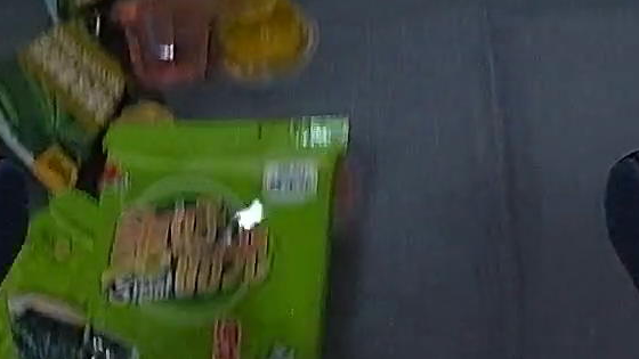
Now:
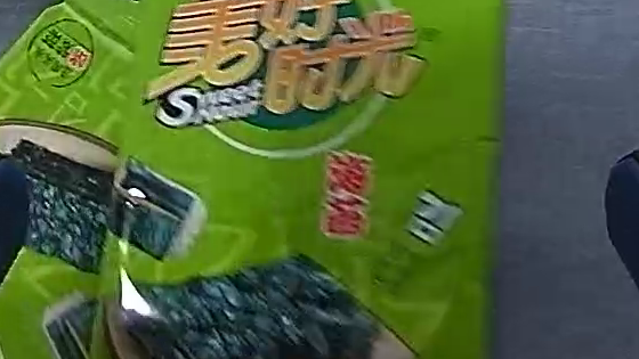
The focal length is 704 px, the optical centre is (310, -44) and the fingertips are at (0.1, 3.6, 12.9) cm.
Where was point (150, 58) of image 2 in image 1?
[102, 259]
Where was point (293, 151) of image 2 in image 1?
[193, 319]
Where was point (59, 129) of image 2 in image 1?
[51, 296]
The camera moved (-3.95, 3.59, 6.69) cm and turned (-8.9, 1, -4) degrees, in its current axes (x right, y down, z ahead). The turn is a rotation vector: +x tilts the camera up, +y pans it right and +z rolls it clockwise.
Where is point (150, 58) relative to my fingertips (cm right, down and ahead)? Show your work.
Match in image 1: (102, 259)
Lens distortion: too large to triangulate
Estimated depth ≈ 13.5 cm
Right of the camera = (x - centre x) · depth / focal length = (150 - 310) · 13.5 / 704 = -3.1 cm
Down from the camera = (y - centre y) · depth / focal length = (58 - (-44)) · 13.5 / 704 = 2.0 cm
From the fingertips = (right, down, depth) - fingertips = (-3.1, 2.0, 13.5) - (0.1, 3.6, 12.9) = (-3.2, -1.6, 0.6) cm
Between the fingers? maybe
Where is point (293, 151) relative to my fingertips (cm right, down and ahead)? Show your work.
Match in image 1: (193, 319)
Lens distortion: too large to triangulate
Estimated depth ≈ 12.3 cm
Right of the camera = (x - centre x) · depth / focal length = (293 - 310) · 12.3 / 704 = -0.3 cm
Down from the camera = (y - centre y) · depth / focal length = (151 - (-44)) · 12.3 / 704 = 3.4 cm
From the fingertips = (right, down, depth) - fingertips = (-0.3, 3.4, 12.3) - (0.1, 3.6, 12.9) = (-0.4, -0.2, -0.6) cm
Between the fingers? yes
